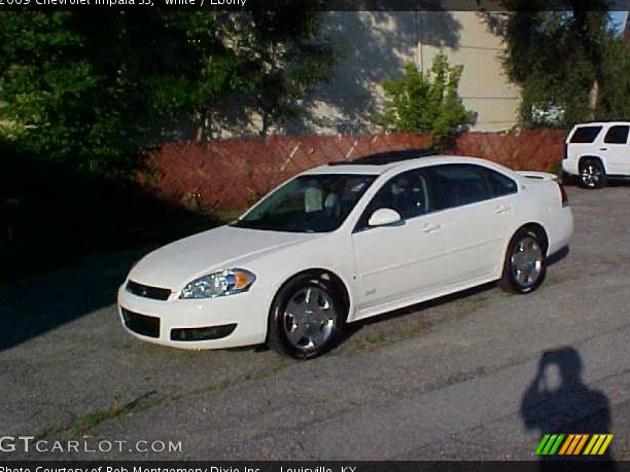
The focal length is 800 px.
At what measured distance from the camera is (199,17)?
52.4 feet

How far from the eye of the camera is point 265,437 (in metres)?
4.82

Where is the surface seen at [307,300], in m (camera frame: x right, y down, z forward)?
(-0.06, 0.51, 6.30)

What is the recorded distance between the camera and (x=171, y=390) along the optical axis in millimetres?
5747

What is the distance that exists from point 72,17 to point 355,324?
9.06 m

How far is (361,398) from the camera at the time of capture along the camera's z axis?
17.7ft

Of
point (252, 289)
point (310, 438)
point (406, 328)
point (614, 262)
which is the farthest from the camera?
point (614, 262)

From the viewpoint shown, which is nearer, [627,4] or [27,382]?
[27,382]

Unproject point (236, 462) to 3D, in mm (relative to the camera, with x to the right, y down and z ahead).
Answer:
(-442, 1272, 4511)

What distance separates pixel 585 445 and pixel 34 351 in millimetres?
4682

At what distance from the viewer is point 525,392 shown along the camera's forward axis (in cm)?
538

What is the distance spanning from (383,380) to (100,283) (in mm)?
5261

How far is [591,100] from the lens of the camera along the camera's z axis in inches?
993

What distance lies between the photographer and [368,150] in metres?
18.8

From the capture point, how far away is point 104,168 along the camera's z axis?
1371 cm

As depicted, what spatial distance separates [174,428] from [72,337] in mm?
2727

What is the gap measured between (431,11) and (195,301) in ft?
66.8

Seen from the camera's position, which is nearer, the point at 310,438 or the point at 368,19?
the point at 310,438

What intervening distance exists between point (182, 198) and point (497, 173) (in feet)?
28.5

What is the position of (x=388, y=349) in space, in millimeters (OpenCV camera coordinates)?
(595, 915, 6495)

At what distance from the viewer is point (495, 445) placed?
4548 millimetres

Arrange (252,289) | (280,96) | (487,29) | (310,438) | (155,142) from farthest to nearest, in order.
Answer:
(487,29) → (280,96) → (155,142) → (252,289) → (310,438)

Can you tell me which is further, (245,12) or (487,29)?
(487,29)
